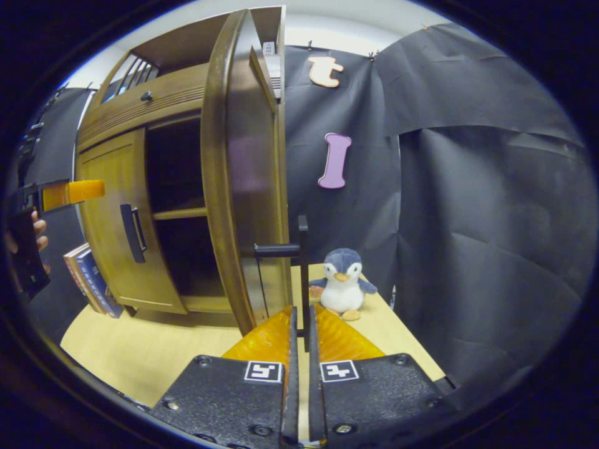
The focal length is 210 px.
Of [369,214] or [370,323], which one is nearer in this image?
[370,323]

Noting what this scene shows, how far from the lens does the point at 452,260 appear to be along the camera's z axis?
1.796 feet

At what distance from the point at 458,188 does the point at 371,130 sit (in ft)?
2.027

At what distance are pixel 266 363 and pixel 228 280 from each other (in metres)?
0.061

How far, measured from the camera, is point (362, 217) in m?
1.038

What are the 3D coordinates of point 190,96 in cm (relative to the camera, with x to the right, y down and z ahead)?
(-21.4, -28.8, 27.1)

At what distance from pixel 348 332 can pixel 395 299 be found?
116.2 centimetres

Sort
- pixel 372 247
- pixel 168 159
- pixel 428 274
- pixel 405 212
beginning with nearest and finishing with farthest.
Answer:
pixel 168 159, pixel 428 274, pixel 405 212, pixel 372 247

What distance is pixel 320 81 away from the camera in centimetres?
77.1

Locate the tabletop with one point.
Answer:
[150,355]

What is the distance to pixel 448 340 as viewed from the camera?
474 millimetres

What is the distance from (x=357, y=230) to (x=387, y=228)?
16.9 cm

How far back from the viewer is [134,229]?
30.8 cm

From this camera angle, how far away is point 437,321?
0.575 m

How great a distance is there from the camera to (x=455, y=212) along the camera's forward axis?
533 millimetres

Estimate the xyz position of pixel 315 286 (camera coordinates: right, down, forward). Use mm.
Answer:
(49, 216, 585)

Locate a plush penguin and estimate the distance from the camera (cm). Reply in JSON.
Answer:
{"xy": [342, 284], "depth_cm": 50.9}

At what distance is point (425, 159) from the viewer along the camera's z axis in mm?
648

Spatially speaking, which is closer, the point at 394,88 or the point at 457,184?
the point at 457,184
